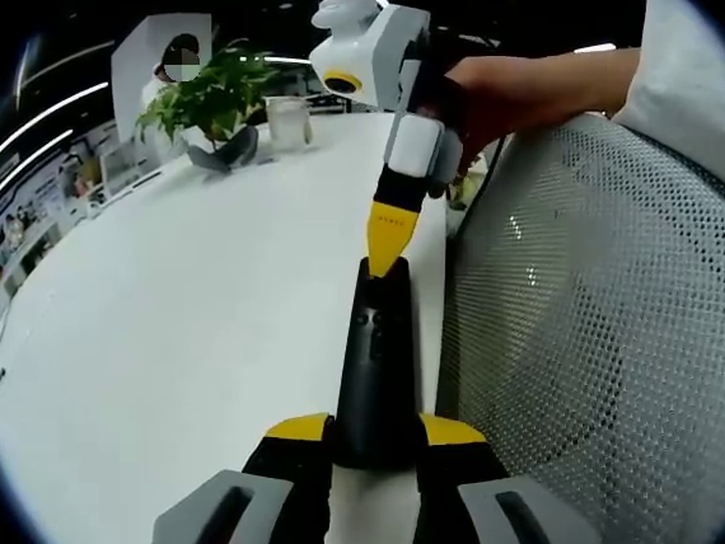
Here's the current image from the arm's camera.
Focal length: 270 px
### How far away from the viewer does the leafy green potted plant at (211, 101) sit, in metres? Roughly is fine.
0.45 metres

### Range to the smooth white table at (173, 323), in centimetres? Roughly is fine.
18 centimetres

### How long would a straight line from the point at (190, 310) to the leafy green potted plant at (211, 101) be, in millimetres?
527 millimetres

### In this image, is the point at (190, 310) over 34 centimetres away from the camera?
no

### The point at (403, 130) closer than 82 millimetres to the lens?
no

